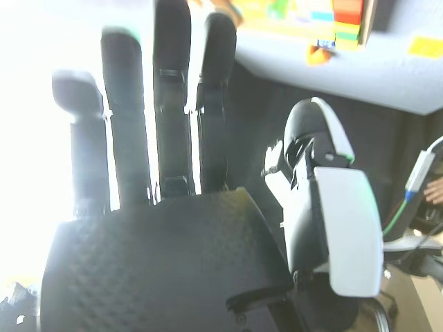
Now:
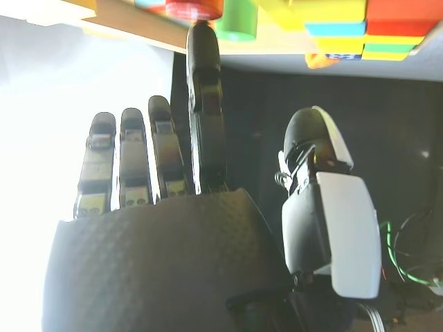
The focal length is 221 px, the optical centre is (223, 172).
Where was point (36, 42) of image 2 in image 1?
[133, 25]
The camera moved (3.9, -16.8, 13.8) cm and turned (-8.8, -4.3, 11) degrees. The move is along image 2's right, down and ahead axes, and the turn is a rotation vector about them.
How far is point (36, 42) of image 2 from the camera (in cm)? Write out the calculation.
In image 1: (133, 25)
Lens distortion: too large to triangulate
Depth by eye ≈ 30.5 cm
